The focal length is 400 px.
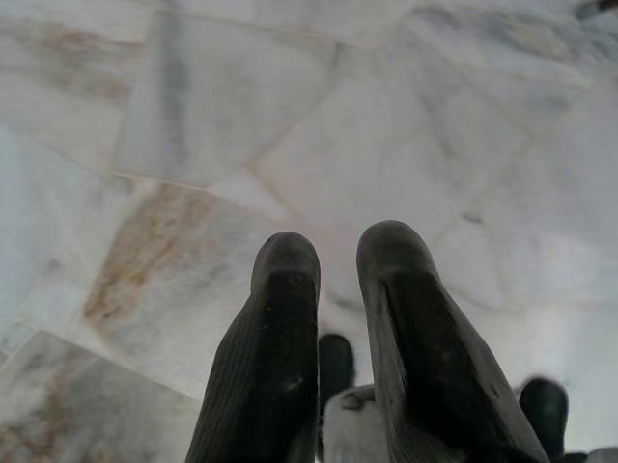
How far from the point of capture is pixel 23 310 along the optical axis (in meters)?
0.650

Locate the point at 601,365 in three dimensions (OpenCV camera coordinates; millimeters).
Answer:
(467, 214, 634)

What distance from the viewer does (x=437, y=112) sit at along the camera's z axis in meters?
0.686

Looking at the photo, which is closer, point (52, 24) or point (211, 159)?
point (211, 159)

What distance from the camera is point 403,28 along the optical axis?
2.345ft

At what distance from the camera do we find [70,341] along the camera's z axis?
64.3cm

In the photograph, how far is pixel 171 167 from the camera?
676mm

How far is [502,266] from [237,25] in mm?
662

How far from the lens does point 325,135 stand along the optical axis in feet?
2.231

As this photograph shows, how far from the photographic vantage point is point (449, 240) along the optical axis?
65.7cm

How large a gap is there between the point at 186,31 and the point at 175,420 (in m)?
0.721

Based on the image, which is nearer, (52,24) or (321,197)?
(321,197)

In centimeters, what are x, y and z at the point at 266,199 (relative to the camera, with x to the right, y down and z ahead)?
(-8.0, -5.8, 66.6)

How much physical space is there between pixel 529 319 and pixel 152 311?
0.624m

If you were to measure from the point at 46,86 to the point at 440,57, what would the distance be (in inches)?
30.57

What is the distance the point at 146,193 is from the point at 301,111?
305 mm

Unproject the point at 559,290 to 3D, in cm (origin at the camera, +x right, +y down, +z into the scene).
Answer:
(40.8, 9.6, 64.8)

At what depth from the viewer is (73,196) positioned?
2.222 feet

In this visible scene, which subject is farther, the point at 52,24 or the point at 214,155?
the point at 52,24

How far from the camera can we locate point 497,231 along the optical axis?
25.94 inches

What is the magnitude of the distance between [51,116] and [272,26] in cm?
46.0
